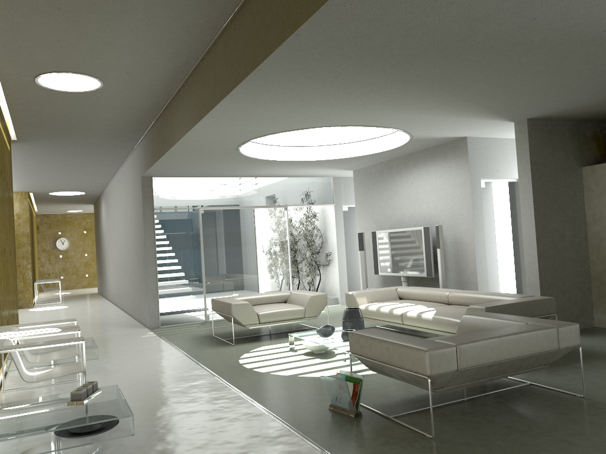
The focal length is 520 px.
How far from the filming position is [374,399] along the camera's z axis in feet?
14.1

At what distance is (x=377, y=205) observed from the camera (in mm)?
9575

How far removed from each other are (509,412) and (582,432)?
0.54m

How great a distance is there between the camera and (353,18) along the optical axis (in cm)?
328

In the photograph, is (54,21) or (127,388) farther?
(127,388)

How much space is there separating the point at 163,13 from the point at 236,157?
3724 mm

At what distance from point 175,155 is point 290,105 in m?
2.85

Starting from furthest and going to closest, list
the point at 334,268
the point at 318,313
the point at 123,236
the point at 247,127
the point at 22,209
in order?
the point at 22,209
the point at 123,236
the point at 334,268
the point at 318,313
the point at 247,127

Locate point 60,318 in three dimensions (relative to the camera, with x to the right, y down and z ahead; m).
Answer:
(-5.42, 2.05, 11.74)

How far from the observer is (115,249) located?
13662 mm

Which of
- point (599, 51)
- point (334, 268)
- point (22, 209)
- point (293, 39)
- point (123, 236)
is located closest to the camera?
point (293, 39)

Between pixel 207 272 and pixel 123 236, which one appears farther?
pixel 123 236

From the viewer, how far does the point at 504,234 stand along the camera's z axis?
791cm

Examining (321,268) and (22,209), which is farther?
(22,209)

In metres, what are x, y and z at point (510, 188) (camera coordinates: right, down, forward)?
(3.17, -0.59, 8.02)

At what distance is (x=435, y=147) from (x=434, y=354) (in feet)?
17.2

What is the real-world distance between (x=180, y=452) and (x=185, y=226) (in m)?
6.55

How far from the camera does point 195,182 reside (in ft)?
32.1

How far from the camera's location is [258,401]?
445 centimetres

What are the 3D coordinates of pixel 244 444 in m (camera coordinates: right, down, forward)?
(-0.39, 1.45, 3.50)

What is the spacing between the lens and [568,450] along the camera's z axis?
10.1 feet

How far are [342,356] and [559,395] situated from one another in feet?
8.01

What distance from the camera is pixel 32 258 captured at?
1638 cm
